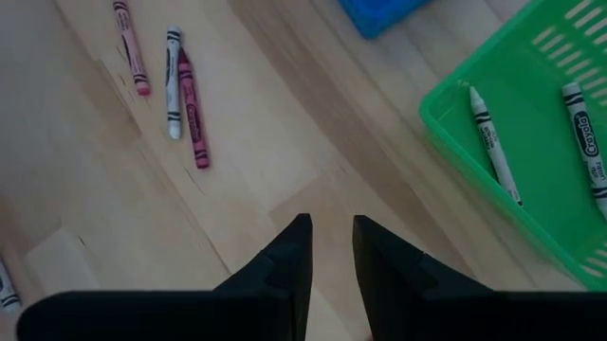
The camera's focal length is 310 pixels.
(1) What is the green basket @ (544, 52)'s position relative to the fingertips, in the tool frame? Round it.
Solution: Right by 6 inches / up by 2 inches / forward by 5 inches.
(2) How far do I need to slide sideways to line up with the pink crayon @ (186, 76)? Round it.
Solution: Left by 4 inches.
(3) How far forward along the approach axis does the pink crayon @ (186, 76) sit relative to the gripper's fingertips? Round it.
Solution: 6 inches.
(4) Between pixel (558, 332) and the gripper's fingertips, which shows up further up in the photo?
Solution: The gripper's fingertips.
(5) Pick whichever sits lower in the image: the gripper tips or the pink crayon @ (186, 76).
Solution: The gripper tips.
